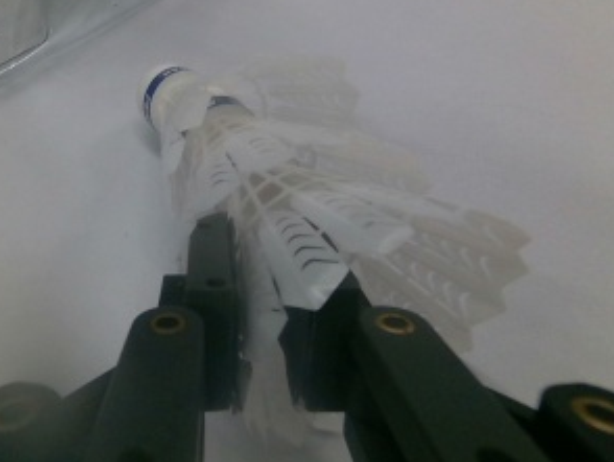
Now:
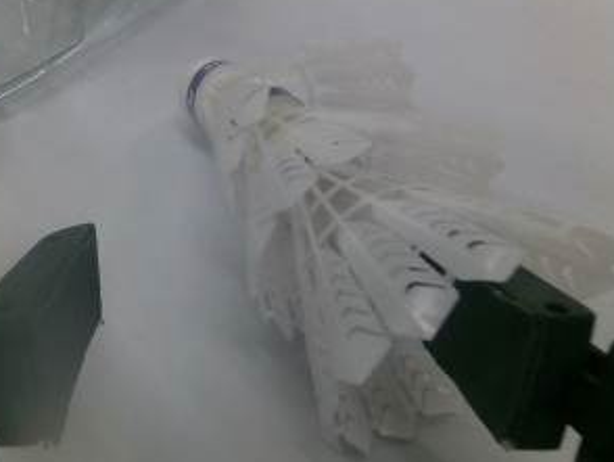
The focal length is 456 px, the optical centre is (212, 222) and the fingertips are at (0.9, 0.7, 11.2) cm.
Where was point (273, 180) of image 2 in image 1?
[203, 183]
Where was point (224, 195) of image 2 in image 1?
[164, 198]
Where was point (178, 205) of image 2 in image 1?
[128, 209]
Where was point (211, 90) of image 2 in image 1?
[167, 96]
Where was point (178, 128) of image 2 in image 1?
[136, 131]
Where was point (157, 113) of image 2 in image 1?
[118, 116]
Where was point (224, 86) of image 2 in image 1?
[178, 93]
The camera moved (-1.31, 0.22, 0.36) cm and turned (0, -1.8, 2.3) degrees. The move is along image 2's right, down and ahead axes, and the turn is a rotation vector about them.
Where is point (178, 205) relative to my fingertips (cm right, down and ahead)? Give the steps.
Same point in image 1: (128, 209)
Lens distortion: small
Without the rotation = (128, 209) rotated by (0, 1.8, -2.3) degrees = (142, 212)
Disparity in x = 142 − 178 = -36 px
Pixels from centre = 142 − 212 = -70 px
Depth = (focal length × move right − pixels from centre × move ahead) ÷ disparity = (456 × (-1.31) − (-70) × 0.36) ÷ (-36) = (-597.36 − (-25.2)) ÷ (-36) = -572.16 ÷ (-36) = 15.9 cm
Right of the camera = (x − centre x) × depth ÷ focal length = (178 − 212) × 15.9 ÷ 456 = -1.2 cm
Down from the camera = (y − centre y) × depth ÷ focal length = (205 − 222) × 15.9 ÷ 456 = -0.6 cm
From the fingertips = (right, down, depth) − fingertips = (-1.2, -0.6, 15.9) − (0.9, 0.7, 11.2) = (-2.1, -1.3, 4.7) cm
Between the fingers? no
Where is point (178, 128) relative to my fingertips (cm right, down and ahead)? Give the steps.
Same point in image 1: (136, 131)
Lens distortion: small
Without the rotation = (136, 131) rotated by (0, 1.8, -2.3) degrees = (147, 134)
Disparity in x = 147 − 178 = -31 px
Pixels from centre = 147 − 212 = -65 px
Depth = (focal length × move right − pixels from centre × move ahead) ÷ disparity = (456 × (-1.31) − (-65) × 0.36) ÷ (-31) = (-597.36 − (-23.4)) ÷ (-31) = -573.96 ÷ (-31) = 18.5 cm
Right of the camera = (x − centre x) × depth ÷ focal length = (178 − 212) × 18.5 ÷ 456 = -1.4 cm
Down from the camera = (y − centre y) × depth ÷ focal length = (128 − 222) × 18.5 ÷ 456 = -3.8 cm
From the fingertips = (right, down, depth) − fingertips = (-1.4, -3.8, 18.5) − (0.9, 0.7, 11.2) = (-2.3, -4.5, 7.3) cm
Between the fingers? no
